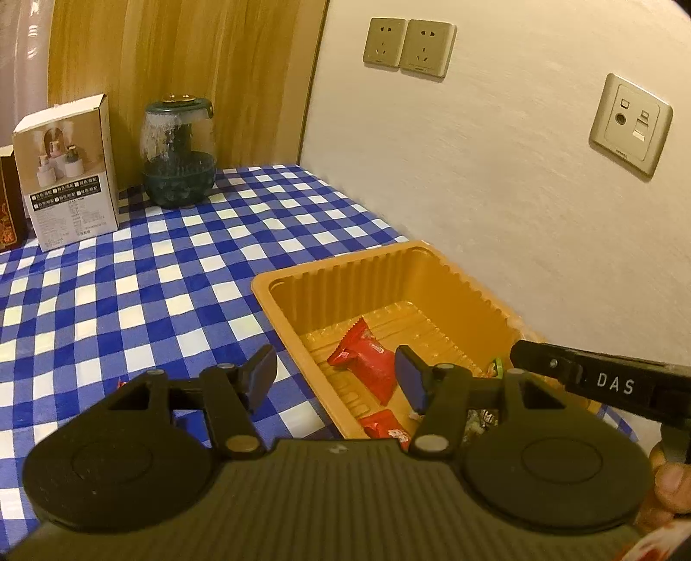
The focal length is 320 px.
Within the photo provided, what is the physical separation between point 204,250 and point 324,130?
36.0 cm

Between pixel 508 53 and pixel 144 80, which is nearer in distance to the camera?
pixel 508 53

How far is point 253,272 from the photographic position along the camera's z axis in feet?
1.215

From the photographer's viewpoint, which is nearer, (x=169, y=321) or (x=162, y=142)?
(x=169, y=321)

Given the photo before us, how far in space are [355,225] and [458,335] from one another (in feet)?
0.811

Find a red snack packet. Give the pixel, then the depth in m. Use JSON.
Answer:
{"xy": [365, 358], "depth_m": 0.260}

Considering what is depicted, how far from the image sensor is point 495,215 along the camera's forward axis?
1.216ft

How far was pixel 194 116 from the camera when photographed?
388 mm

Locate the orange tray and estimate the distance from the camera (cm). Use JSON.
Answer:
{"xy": [302, 276], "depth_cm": 28.1}

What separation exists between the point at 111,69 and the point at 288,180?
39.6 centimetres

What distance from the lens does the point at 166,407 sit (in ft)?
0.231

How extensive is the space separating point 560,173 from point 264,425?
1.273ft

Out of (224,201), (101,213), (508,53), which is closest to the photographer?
(508,53)

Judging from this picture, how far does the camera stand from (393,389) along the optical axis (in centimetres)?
25.4

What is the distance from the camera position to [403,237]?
48.2cm

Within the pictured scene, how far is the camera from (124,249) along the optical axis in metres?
0.355

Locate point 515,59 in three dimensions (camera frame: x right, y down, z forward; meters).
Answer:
(0.214, -0.255, 0.279)

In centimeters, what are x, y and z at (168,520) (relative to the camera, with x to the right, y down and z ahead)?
(-2.8, 4.1, 3.6)

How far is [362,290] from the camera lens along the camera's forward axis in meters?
0.329
